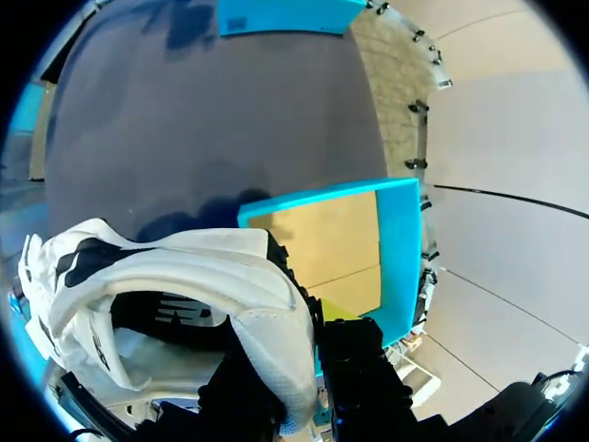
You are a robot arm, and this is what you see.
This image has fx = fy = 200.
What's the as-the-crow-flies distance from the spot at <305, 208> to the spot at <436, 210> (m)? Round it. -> 1.51m.
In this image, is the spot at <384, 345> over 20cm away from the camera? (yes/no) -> Yes.
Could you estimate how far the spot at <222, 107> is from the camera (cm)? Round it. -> 33cm.
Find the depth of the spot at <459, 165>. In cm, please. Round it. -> 97cm.
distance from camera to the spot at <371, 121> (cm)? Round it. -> 41cm.
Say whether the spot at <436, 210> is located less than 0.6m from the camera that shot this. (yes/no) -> No.
